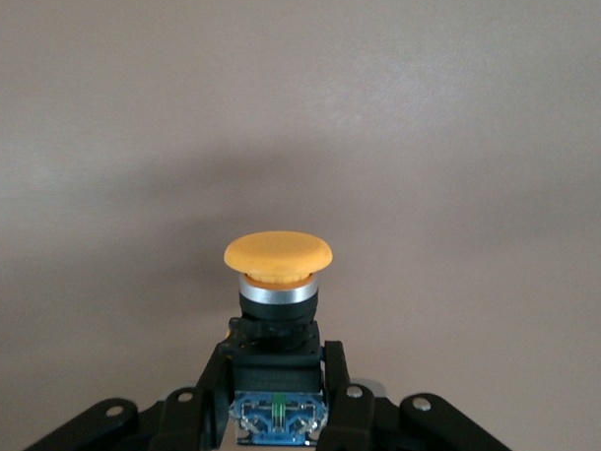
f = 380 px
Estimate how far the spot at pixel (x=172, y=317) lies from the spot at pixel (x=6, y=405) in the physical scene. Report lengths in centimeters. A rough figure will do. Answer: That's roughly 20 cm.
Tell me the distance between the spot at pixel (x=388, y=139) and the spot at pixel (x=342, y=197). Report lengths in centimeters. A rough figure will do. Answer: Estimated: 6 cm.
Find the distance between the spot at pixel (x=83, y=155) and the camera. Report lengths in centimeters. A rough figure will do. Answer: Estimated at 31 cm.
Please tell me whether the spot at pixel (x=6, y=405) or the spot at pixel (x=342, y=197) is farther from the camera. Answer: The farther one is the spot at pixel (x=6, y=405).
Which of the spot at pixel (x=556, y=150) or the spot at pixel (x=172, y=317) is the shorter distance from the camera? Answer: Going with the spot at pixel (x=556, y=150).
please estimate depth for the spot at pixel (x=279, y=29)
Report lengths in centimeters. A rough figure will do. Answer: It's about 28 cm away.
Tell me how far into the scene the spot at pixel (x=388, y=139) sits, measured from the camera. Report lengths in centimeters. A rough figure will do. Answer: About 30 cm from the camera.
